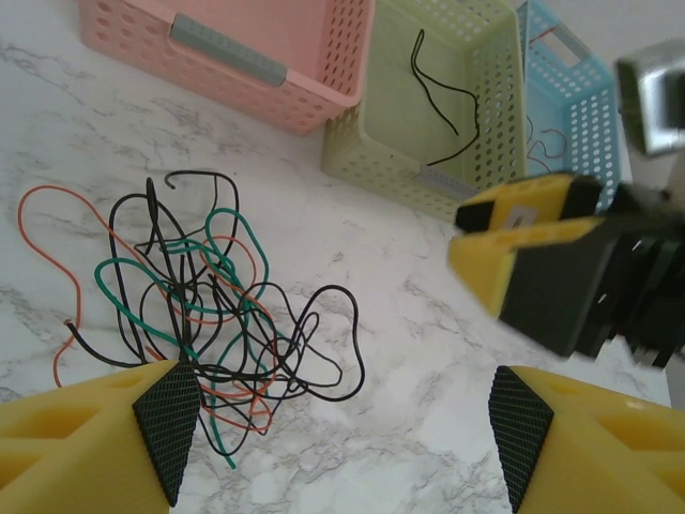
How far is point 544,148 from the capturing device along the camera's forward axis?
626 mm

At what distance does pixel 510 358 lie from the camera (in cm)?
48.7

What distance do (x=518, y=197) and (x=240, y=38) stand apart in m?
0.299

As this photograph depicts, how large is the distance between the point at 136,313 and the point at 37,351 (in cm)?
6.0

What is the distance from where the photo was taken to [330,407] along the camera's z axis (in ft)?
1.159

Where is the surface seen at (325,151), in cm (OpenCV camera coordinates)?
(-1.4, -9.9, 39.7)

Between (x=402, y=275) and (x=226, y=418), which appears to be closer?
(x=226, y=418)

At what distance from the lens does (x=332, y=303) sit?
1.238 ft

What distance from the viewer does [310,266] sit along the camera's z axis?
1.229 ft

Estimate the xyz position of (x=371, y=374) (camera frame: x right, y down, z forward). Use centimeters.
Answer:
(2.9, 10.8, 38.3)

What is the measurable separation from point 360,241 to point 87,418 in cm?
34.7

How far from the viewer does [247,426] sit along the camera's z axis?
0.314m

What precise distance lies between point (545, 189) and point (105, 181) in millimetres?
292

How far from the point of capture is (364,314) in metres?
0.393

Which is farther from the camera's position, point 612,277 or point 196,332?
point 196,332

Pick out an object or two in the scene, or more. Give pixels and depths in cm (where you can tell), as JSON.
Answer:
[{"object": "pale green perforated plastic basket", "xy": [386, 161], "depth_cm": 34.2}, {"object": "single black cable", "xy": [440, 84]}, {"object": "pink perforated basket", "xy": [300, 91], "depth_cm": 31.7}, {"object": "white marble table", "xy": [428, 353], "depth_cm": 42.3}]

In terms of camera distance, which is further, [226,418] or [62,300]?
[226,418]

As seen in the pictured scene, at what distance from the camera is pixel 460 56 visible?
0.563m
